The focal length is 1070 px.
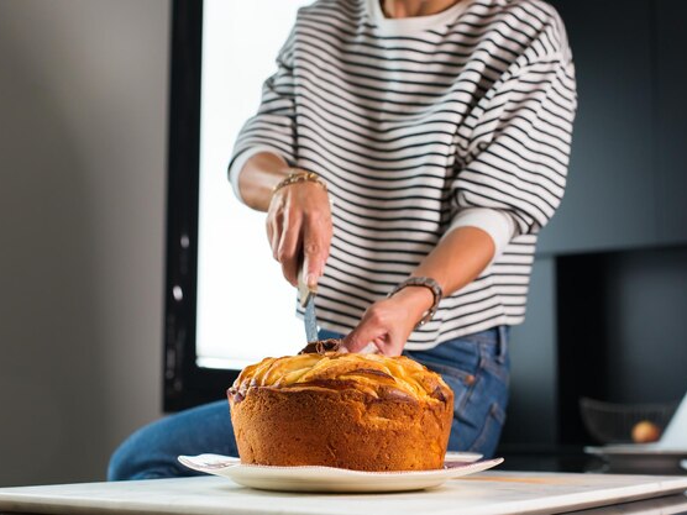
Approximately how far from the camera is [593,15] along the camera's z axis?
3.51 m

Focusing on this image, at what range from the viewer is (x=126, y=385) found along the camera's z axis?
245cm

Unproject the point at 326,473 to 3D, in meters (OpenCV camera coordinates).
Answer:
(-0.01, 0.14, 0.69)

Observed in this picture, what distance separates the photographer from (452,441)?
4.33 feet

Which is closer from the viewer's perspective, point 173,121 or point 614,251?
point 173,121

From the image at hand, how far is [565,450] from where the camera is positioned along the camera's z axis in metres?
3.39

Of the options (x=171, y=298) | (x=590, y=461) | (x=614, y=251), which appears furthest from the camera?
(x=614, y=251)

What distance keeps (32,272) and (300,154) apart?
3.07 ft

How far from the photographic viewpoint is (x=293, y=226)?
114cm

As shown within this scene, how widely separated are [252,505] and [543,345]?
3.08 metres

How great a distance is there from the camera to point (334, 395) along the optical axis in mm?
747

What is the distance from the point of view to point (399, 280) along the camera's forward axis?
1419 millimetres

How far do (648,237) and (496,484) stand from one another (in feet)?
8.58

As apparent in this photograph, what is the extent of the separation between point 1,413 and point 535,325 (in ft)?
6.52

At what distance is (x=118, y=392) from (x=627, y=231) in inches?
67.6

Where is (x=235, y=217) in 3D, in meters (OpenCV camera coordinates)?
(-0.29, -0.10, 2.82)

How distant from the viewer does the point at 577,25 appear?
3556 millimetres

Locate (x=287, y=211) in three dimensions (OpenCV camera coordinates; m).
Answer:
(-0.06, -0.05, 1.15)

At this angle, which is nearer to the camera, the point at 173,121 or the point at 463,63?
the point at 463,63

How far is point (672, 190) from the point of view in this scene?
10.7ft

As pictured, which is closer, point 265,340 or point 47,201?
point 47,201

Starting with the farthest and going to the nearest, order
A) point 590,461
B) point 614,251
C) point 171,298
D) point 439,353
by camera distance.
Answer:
1. point 614,251
2. point 171,298
3. point 590,461
4. point 439,353

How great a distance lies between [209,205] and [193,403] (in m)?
0.50
